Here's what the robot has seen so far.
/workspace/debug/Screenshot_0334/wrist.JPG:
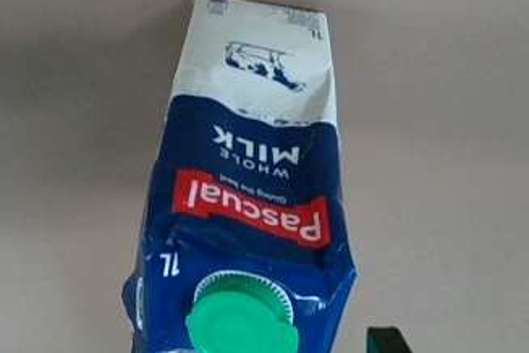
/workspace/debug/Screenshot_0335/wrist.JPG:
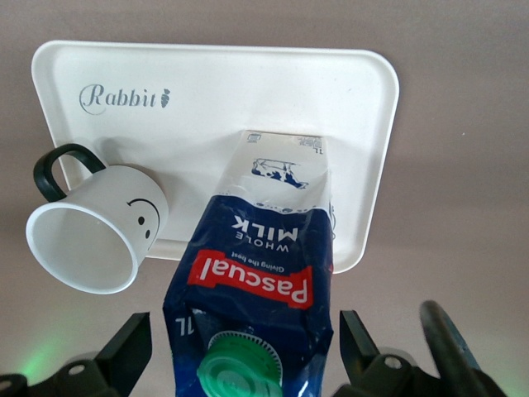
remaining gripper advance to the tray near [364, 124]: 12 cm
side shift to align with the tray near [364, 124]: right by 10 cm
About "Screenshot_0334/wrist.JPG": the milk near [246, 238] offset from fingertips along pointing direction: 4 cm
